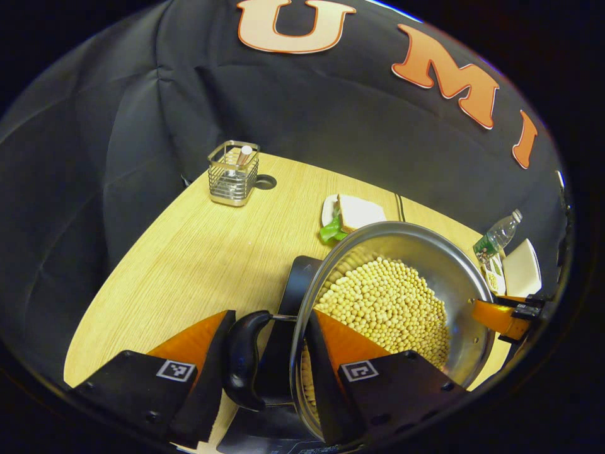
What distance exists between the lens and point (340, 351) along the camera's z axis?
0.084m

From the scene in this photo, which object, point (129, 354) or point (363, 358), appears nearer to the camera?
point (129, 354)

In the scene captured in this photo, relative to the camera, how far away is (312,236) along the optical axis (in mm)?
385

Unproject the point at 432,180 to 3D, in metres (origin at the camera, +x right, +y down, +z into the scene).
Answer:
(0.419, -0.163, 0.530)

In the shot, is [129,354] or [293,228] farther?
[293,228]

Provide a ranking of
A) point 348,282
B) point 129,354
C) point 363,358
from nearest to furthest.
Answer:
1. point 129,354
2. point 363,358
3. point 348,282

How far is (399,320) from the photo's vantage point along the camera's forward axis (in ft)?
0.558

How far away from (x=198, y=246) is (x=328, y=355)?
0.295 m

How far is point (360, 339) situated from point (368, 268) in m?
0.121

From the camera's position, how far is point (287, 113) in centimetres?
51.5

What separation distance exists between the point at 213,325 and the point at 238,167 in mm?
285

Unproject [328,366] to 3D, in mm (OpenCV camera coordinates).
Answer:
(15, 69, 69)

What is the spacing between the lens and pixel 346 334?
105mm

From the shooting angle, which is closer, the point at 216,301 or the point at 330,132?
the point at 216,301

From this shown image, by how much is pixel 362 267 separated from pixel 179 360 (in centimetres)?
19.5

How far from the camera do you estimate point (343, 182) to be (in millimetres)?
570

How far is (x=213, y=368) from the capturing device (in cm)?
6.2

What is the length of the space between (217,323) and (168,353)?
47mm

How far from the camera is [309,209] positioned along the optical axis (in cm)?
44.2

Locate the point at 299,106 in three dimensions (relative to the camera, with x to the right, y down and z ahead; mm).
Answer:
(8, -395, 488)

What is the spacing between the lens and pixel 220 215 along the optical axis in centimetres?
36.8

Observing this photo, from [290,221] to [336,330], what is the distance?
306mm

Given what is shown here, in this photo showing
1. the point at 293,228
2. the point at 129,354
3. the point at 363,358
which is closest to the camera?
the point at 129,354
